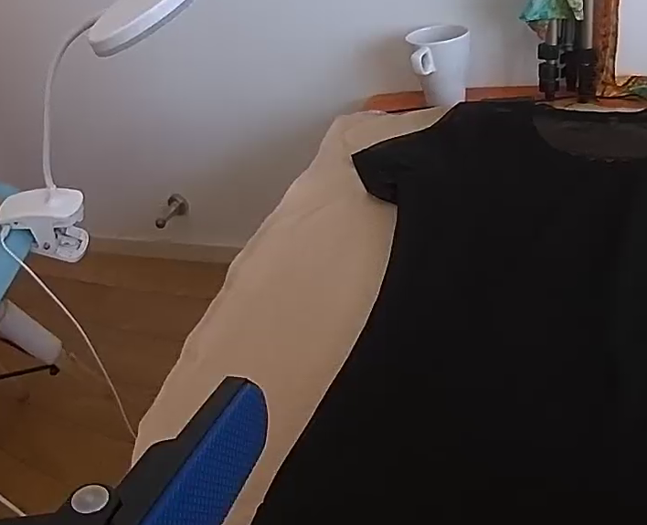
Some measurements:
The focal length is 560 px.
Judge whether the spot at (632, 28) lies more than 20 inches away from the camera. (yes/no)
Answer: Yes
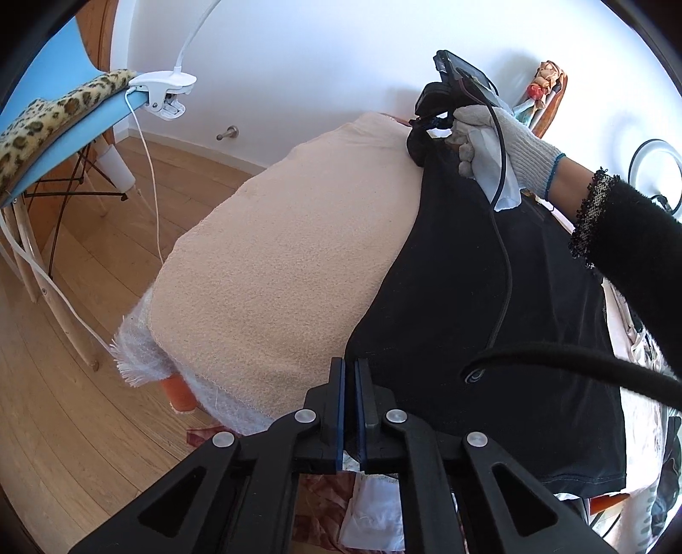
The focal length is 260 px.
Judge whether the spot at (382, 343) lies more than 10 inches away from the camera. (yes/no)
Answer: No
